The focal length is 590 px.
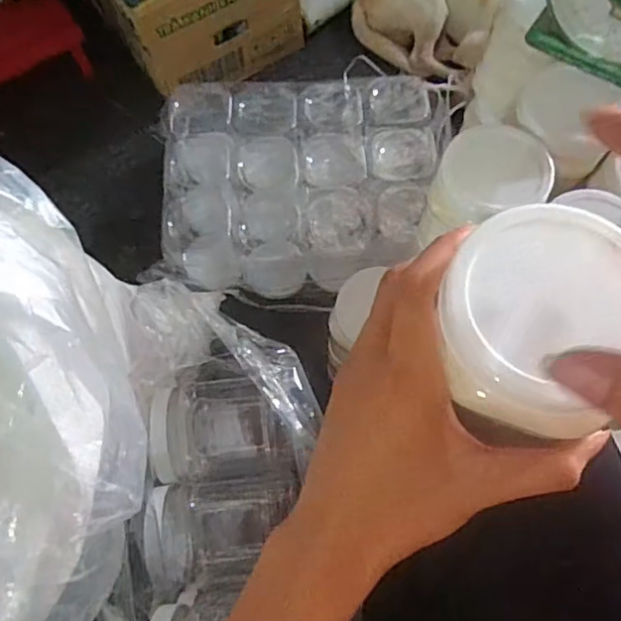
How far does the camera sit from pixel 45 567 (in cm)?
30.5

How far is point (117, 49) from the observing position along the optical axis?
3.680ft

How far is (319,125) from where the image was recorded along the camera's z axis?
0.867 m

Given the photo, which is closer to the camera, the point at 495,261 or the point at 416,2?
the point at 495,261

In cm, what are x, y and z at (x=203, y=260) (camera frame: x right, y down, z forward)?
(-15.9, -7.5, 87.5)

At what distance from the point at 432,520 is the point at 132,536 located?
1.092 ft

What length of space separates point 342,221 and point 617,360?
63.7 centimetres

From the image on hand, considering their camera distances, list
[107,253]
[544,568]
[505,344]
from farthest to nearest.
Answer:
[107,253]
[544,568]
[505,344]

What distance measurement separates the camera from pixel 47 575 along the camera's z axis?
0.999 feet

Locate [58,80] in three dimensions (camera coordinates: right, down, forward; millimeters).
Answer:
(-480, -436, 1113)

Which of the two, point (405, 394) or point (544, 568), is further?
point (544, 568)

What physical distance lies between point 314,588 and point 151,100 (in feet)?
3.698

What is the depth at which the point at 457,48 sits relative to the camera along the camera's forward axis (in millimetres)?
1014

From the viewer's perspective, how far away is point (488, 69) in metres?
0.644

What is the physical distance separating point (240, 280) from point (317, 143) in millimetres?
232

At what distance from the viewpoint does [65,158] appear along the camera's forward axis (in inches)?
46.27

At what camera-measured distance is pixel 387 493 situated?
266 mm

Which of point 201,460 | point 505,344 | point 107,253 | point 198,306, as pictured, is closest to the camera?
point 505,344

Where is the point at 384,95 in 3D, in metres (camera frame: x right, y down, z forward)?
(0.109, -0.316, 0.862)

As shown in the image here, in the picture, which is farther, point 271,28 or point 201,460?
point 271,28

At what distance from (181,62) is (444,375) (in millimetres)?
854

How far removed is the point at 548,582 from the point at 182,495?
33.5 centimetres

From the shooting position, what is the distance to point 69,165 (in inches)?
46.38
